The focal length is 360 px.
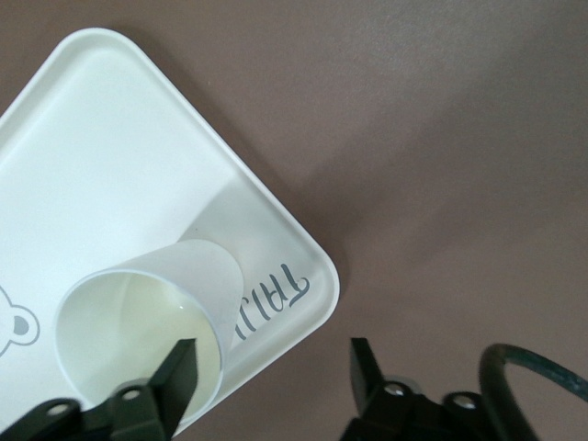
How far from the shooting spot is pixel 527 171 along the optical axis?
0.20 m

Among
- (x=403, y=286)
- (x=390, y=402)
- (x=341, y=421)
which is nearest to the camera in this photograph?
(x=390, y=402)

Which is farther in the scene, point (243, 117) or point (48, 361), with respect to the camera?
point (48, 361)

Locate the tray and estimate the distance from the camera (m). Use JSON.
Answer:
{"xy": [109, 164], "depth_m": 0.216}

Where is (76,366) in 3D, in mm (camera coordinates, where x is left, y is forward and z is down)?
(99, 159, 65)

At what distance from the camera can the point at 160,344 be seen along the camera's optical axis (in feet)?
0.66

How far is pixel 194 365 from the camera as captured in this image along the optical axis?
0.493 feet

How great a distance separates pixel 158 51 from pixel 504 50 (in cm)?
19.2

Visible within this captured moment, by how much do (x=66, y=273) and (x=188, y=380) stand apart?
0.492 feet

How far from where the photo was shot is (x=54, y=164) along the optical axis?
0.716 ft

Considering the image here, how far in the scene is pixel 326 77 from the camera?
0.652 feet

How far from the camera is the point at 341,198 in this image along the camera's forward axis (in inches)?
8.40

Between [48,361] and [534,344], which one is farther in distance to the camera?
[48,361]

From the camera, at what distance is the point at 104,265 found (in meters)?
0.23

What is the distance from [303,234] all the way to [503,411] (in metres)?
0.14

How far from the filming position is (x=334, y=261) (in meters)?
0.22

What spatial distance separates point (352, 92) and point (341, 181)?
50 millimetres

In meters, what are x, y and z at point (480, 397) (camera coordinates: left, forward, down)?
(-0.054, 0.103, 0.051)
